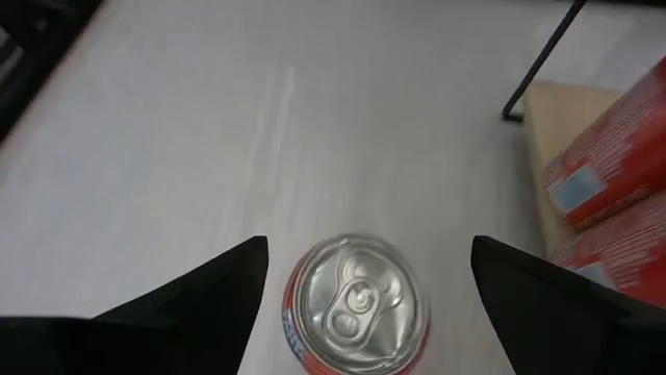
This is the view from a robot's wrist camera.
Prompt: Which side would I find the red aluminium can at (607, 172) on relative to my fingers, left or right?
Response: right

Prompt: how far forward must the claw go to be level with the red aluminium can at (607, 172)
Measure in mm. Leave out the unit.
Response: 90

